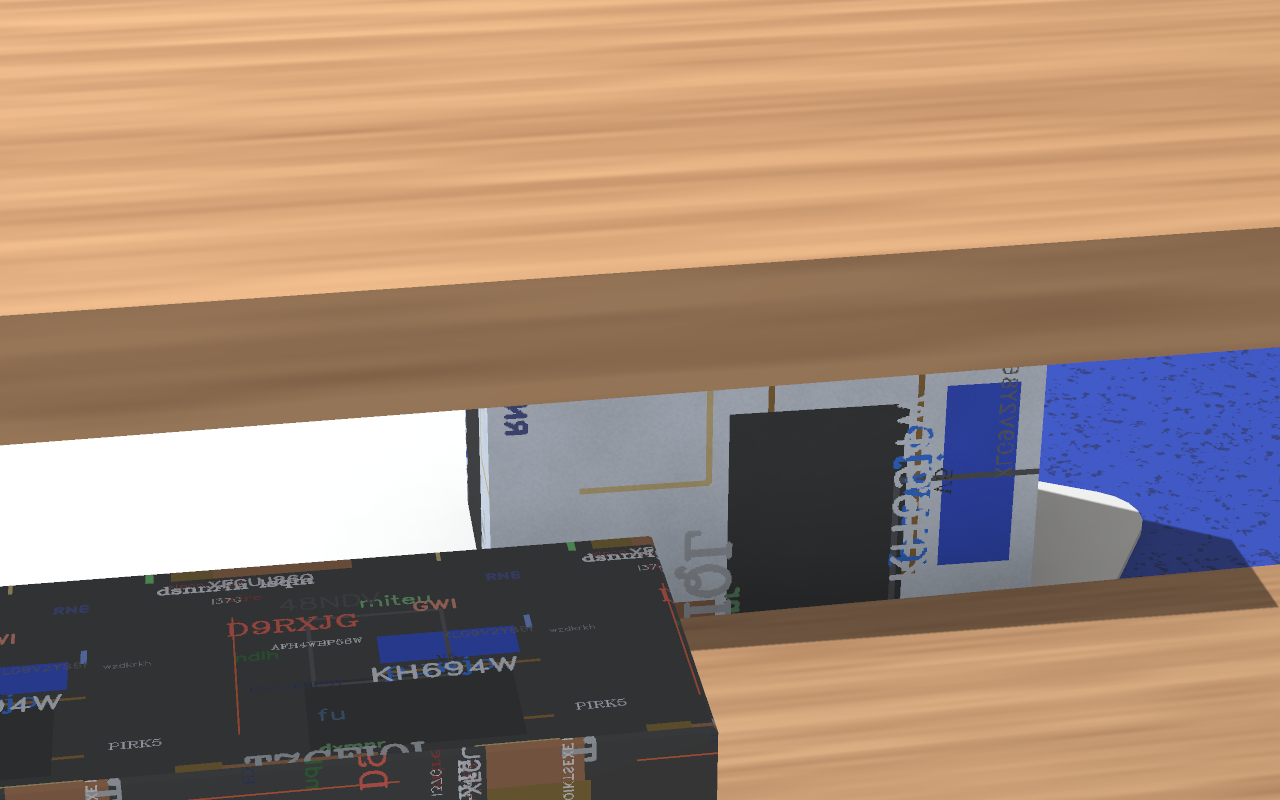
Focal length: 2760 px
Prompt: Of point [181, 445] and point [745, 660], which lies nearer to the camera?
Response: Point [745, 660]

Prompt: Which of point [1104, 286] and point [761, 618] is at the front, depth-wise?
Response: Point [1104, 286]

Prompt: distance point [761, 618] and point [912, 753]
Round it. Write numbers in words.
Response: Six centimetres

Prompt: What's the camera depth reading for point [898, 451]? Round it. Write numbers in words.
Response: Sixty-three centimetres

Prompt: How far does point [794, 495] lie from the point of view of this shot? Round it. Write numbers in words.
Response: Sixty-three centimetres

